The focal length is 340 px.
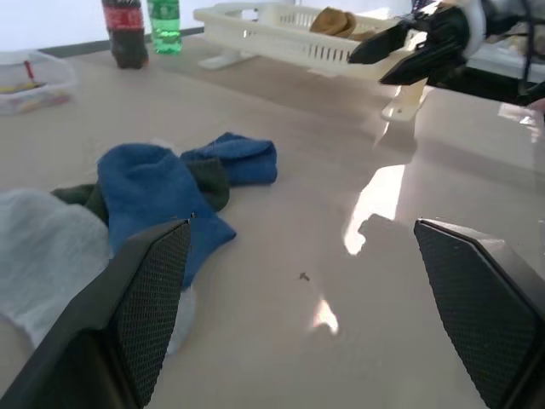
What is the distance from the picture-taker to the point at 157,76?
1.873 feet

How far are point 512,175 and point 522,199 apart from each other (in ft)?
0.179

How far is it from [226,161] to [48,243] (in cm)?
16.1

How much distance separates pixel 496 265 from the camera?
0.068m

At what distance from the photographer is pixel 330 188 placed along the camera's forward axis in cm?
33.3

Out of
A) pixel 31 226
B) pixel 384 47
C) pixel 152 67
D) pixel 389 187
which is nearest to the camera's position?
pixel 31 226

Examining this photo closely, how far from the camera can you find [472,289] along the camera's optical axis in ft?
0.241

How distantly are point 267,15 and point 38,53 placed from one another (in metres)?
0.430

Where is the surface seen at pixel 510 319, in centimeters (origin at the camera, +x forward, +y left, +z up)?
(6.2, -4.4, -2.1)

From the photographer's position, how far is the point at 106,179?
0.277 meters

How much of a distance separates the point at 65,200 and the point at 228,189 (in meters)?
0.134

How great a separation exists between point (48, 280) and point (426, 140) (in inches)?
17.30

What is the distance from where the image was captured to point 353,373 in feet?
0.618

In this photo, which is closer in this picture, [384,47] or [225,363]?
[225,363]

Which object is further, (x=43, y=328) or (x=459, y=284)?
(x=43, y=328)

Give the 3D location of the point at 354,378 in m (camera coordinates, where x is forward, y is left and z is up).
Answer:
(0.186, -0.046, -0.096)

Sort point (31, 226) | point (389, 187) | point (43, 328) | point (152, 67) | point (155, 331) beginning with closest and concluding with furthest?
point (155, 331) → point (43, 328) → point (31, 226) → point (389, 187) → point (152, 67)

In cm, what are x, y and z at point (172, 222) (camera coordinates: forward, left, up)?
(9.4, 2.8, -0.4)

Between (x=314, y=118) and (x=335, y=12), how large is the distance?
0.189 meters

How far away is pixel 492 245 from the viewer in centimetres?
7.4

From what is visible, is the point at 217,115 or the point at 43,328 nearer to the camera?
the point at 43,328

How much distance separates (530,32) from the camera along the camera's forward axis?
1.177ft

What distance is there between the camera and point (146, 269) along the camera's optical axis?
7.2cm
